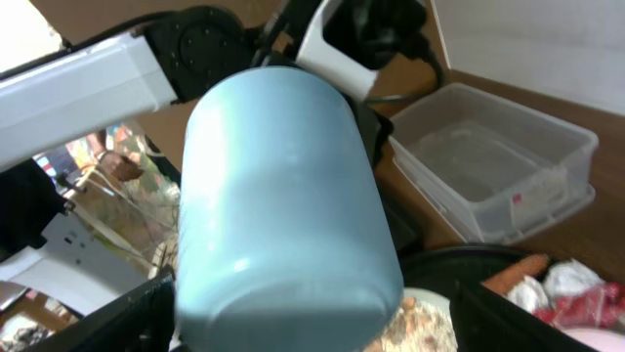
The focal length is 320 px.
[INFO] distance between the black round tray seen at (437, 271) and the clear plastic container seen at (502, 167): 0.24 metres.
